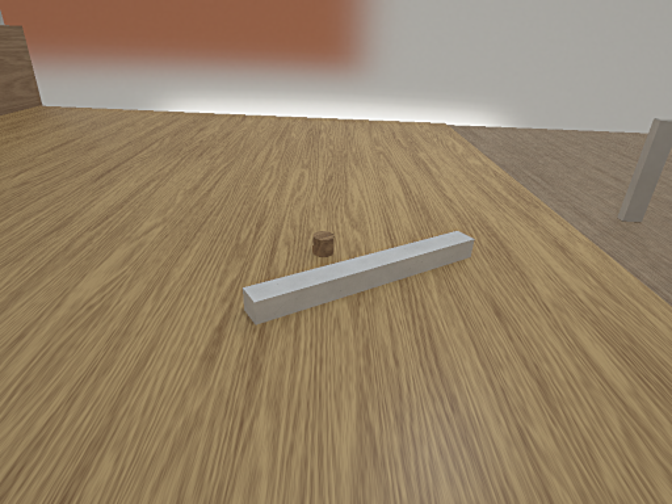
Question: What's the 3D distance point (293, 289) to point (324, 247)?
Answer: About 4 in.

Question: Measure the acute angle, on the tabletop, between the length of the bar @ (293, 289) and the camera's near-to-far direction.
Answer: About 56°.

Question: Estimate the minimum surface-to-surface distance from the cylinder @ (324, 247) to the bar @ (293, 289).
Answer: About 2 in.

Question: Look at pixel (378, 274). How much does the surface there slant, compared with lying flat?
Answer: About 89°.

